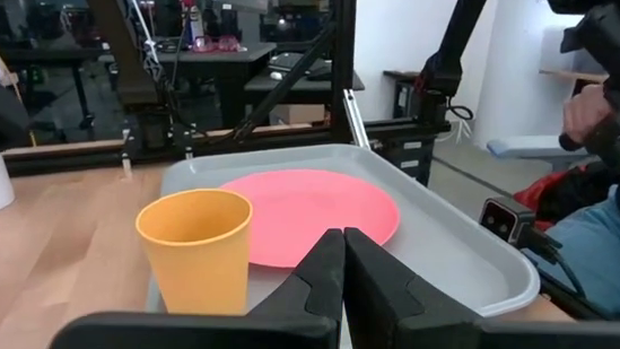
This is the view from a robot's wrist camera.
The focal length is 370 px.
Question: For this image, is the camera closer to the spot at (306, 94) or not, when compared with the spot at (214, 175)?
Answer: no

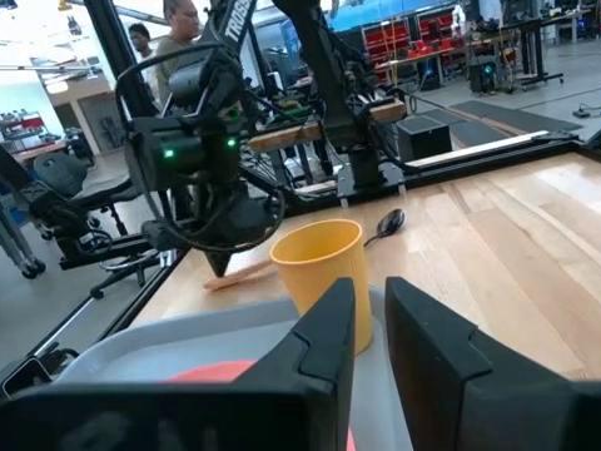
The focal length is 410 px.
Question: For this image, is the camera closer to the spot at (503, 244) or not, when compared with the spot at (432, 19)?
Answer: yes

